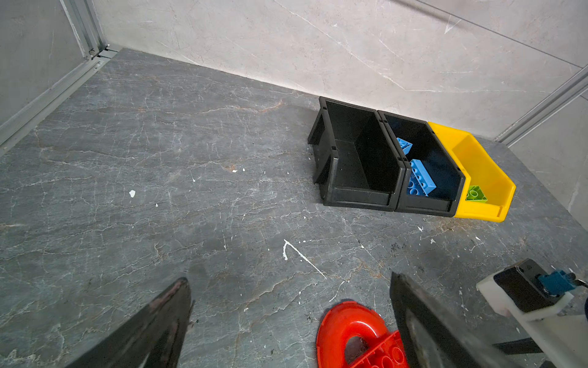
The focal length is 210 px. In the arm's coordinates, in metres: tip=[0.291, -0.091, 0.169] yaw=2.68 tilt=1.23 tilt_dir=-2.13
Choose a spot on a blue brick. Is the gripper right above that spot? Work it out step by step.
Blue brick: at (419, 171)
Spot straight below the gripper: (252, 340)
Offset right in the picture ≈ 0.285 m
Offset up in the picture ≈ 0.244 m
Picture right, in the arm's axes = (cos(yaw), sin(yaw)) = (cos(2.68), sin(2.68)) = (-0.895, 0.445)
Picture up, in the arm's axes = (-sin(yaw), cos(yaw)) = (-0.445, -0.895)
Move = offset right × picture right + offset up × picture up = 0.285 × (-0.895, 0.445) + 0.244 × (-0.445, -0.895) = (-0.364, -0.092) m
New position = tip + move = (0.291, -0.091) + (-0.364, -0.092) = (-0.073, -0.183) m
Distance to move = √((-0.364)² + (-0.092)²) = 0.375 m
Lined up (within 0.02 m)? 0.375 ≥ 0.02, so no
